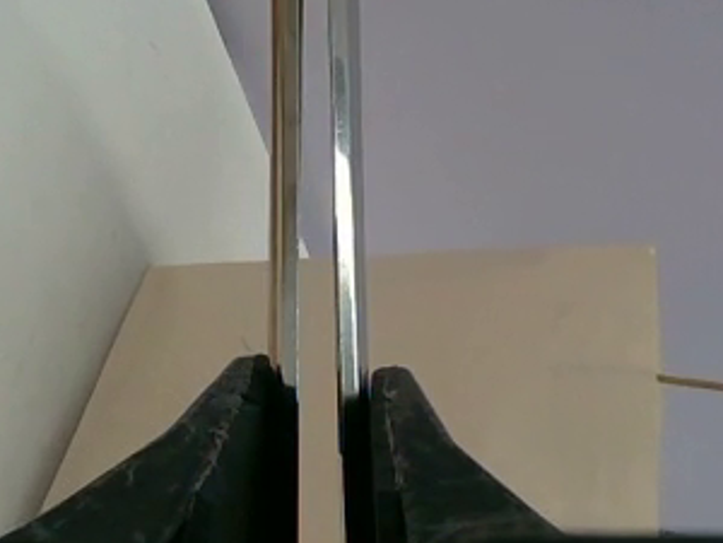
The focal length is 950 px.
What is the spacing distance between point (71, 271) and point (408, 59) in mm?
289

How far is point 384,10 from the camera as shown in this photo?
2.141 ft

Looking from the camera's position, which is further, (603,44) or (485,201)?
(485,201)

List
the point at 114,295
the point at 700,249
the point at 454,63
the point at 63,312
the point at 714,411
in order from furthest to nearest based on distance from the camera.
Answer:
1. the point at 714,411
2. the point at 700,249
3. the point at 454,63
4. the point at 114,295
5. the point at 63,312

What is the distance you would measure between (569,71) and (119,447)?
388 mm

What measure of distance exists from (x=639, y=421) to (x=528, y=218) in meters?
0.350

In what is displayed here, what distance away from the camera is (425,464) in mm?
100

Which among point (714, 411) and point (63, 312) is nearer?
point (63, 312)

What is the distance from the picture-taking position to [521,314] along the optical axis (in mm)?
473

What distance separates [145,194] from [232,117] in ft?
0.444

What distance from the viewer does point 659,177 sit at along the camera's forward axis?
2.310 ft

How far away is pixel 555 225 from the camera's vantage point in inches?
30.05

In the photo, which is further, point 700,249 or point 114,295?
point 700,249

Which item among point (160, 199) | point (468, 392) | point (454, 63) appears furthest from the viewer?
point (454, 63)

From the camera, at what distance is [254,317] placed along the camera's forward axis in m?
0.535

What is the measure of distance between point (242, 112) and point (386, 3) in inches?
5.70

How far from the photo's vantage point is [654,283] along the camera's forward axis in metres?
0.463

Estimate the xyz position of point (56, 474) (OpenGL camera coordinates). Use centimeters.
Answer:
(-16.7, -11.1, -51.5)

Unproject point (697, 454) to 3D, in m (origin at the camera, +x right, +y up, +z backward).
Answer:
(0.337, -0.183, -0.946)

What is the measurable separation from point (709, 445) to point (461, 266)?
549 millimetres

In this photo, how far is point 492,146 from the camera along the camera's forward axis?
0.719m

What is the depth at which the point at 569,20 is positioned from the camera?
62.5 cm

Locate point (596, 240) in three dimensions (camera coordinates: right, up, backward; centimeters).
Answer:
(18.9, 2.5, -76.5)
